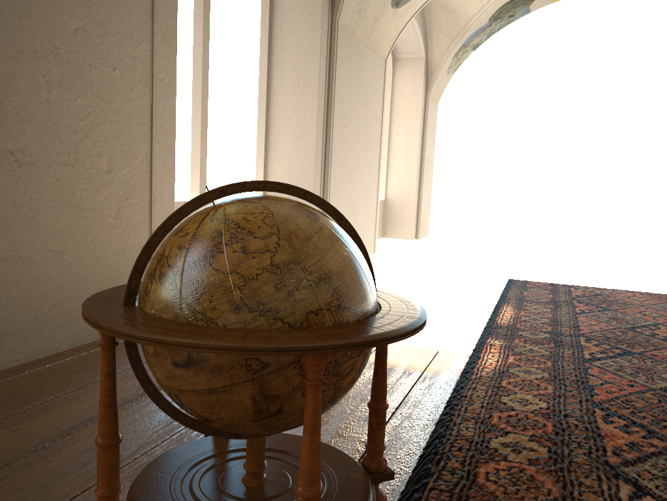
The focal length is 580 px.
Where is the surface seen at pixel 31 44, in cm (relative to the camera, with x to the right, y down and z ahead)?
(-218, -156, 416)

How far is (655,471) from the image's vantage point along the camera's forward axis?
3.06 m

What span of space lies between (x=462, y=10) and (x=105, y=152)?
1313 centimetres

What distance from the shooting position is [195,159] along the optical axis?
26.4 feet

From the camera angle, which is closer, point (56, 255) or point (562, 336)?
point (56, 255)

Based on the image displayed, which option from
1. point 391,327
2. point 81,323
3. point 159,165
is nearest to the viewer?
point 391,327

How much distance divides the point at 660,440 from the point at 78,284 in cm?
438

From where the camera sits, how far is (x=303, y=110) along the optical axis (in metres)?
9.55

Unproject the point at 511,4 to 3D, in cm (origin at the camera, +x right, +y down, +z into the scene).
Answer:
(490, -708, 1589)

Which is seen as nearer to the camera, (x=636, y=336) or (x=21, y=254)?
(x=21, y=254)

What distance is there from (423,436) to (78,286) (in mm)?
3101

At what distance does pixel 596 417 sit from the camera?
149 inches

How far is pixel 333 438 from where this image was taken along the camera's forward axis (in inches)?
131

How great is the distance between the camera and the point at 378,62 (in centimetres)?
1206

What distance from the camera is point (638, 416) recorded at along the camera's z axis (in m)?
3.84

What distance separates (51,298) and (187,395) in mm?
3133

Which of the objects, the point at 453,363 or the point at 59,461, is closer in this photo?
the point at 59,461

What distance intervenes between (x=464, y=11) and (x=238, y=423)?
51.7ft

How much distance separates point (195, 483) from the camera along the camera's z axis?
2295 mm

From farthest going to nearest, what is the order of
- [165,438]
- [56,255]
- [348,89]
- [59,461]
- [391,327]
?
[348,89], [56,255], [165,438], [59,461], [391,327]

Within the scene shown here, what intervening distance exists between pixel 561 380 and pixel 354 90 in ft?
25.0

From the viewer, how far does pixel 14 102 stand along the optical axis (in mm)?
4075

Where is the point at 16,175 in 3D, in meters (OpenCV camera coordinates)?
(-2.27, -0.62, 4.14)
